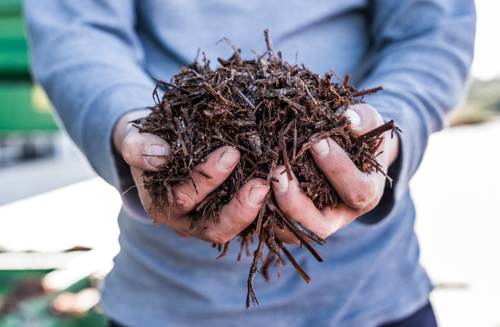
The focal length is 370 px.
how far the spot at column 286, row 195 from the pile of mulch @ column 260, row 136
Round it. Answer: They're about 5 cm apart.
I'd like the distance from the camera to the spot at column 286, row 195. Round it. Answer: Looks like 27 cm.
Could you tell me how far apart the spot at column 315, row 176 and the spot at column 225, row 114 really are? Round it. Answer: 8 cm
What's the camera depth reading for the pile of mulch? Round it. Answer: The depth is 27 cm.
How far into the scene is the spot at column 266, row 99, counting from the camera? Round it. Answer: I'd estimate 27 cm.
